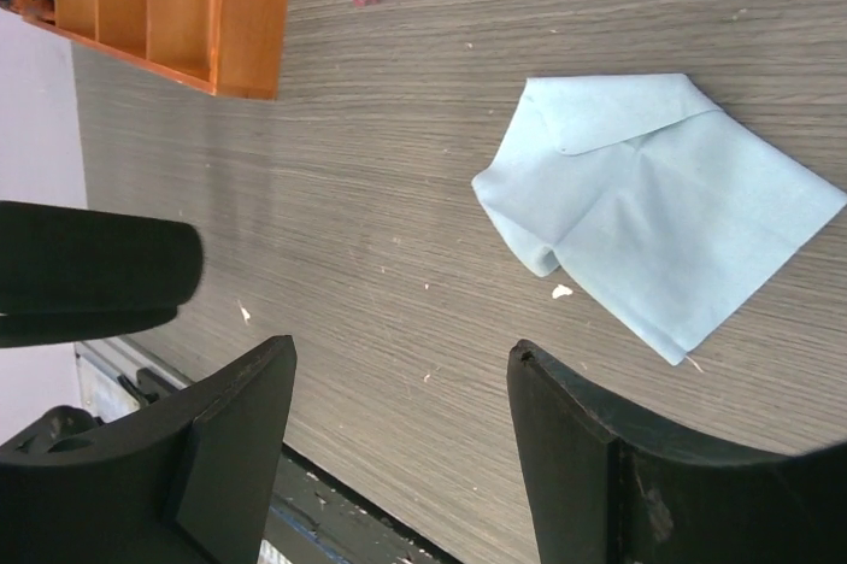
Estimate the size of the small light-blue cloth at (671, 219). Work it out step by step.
True size ≈ 12.9 cm
Endpoints: (518, 106), (759, 285)
Apparent size = sqrt((759 - 518)^2 + (285 - 106)^2) = 300 px
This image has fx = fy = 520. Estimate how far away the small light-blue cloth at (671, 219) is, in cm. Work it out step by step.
Distance = focal length * true size / apparent size = 520 * 12.9 / 300 = 22.4 cm
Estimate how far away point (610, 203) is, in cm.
22.2
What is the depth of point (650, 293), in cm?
21.8
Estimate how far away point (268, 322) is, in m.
0.42
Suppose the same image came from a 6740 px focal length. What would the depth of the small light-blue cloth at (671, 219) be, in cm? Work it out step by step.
Distance = focal length * true size / apparent size = 6740 * 12.9 / 300 = 289.8 cm
